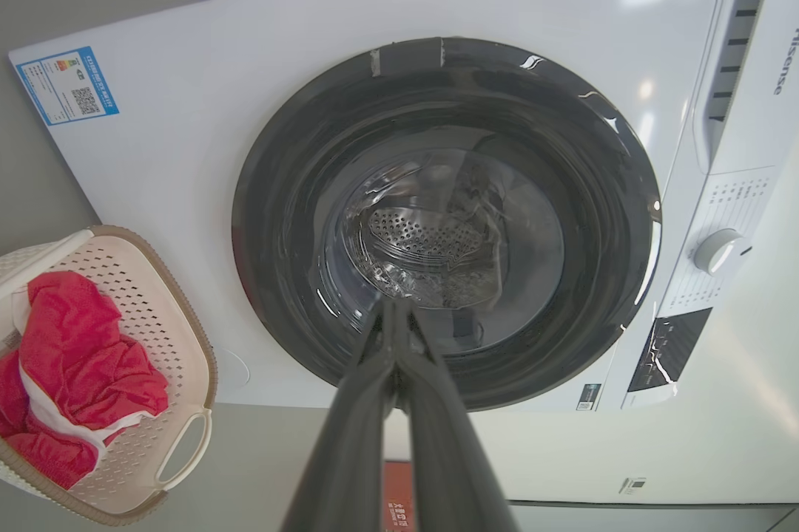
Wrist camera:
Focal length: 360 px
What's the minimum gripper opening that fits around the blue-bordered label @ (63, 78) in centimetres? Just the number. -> 7.4
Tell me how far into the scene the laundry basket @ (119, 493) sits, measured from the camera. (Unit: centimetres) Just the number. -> 42.4
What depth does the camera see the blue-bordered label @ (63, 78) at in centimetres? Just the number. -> 40.9
